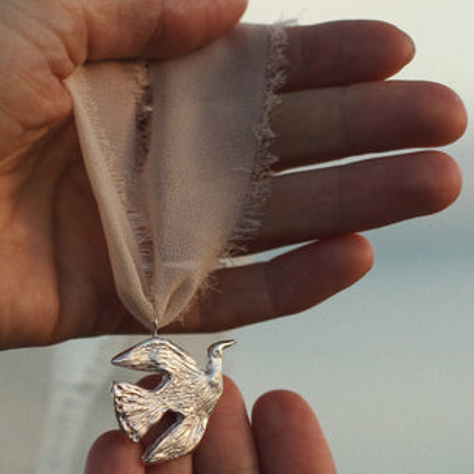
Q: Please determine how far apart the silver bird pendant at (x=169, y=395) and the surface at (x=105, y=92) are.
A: Taking depth into account, the silver bird pendant at (x=169, y=395) and the surface at (x=105, y=92) are 3.0 inches apart.
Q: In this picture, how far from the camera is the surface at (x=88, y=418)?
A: The surface at (x=88, y=418) appears at a camera distance of 18.3 inches.
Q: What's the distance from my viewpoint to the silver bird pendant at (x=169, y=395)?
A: The silver bird pendant at (x=169, y=395) sits 15.5 inches from the camera.
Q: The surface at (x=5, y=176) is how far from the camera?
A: From the viewpoint of this photo, the surface at (x=5, y=176) is 16.1 inches away.
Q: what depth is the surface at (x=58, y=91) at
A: The estimated depth of the surface at (x=58, y=91) from the camera is 15.4 inches.
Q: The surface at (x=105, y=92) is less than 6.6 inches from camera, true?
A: No.
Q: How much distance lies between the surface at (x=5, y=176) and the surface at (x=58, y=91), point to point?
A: Going straight from the surface at (x=5, y=176) to the surface at (x=58, y=91) covers 1.1 inches.
